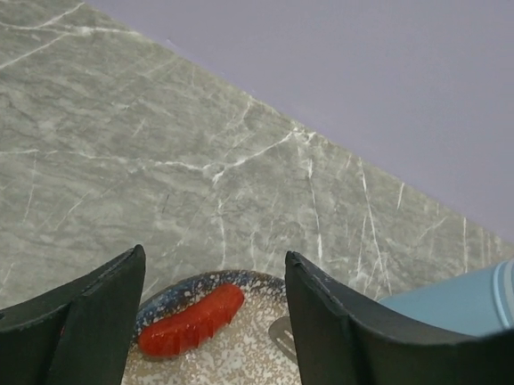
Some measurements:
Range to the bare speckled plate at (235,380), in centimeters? Depth: 28.1 centimeters.
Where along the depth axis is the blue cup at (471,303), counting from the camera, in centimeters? The camera is 29.7 centimeters from the blue cup at (471,303).
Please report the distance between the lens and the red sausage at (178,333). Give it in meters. Approximately 0.250 meters.
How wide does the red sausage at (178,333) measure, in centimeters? Best guess: 2.7 centimeters.
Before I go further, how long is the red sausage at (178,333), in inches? Looks like 3.6 inches.
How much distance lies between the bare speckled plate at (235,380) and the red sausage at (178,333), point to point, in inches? 2.8 inches or so.
